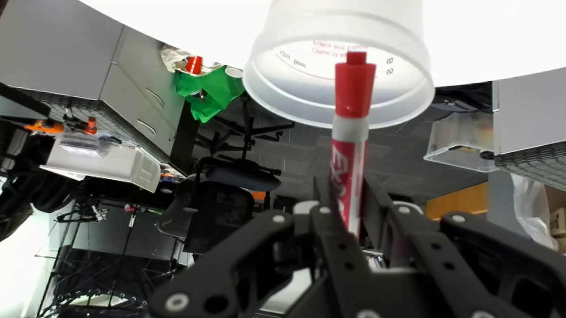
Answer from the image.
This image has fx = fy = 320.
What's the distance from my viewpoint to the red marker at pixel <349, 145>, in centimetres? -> Close to 15.1cm.
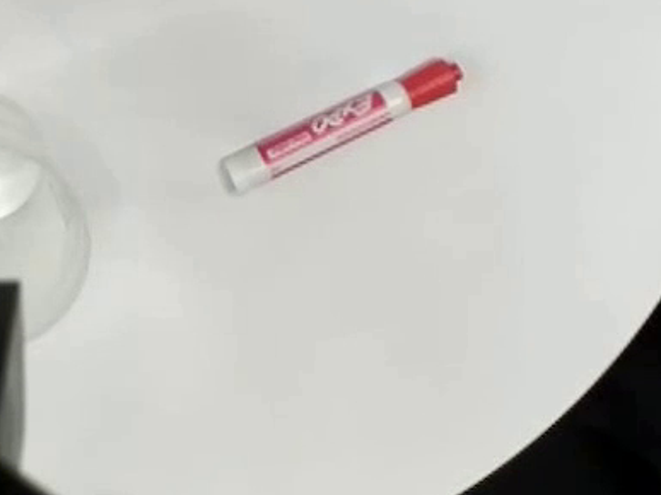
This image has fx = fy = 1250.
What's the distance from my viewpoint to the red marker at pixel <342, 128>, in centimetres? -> Close to 58.9cm.
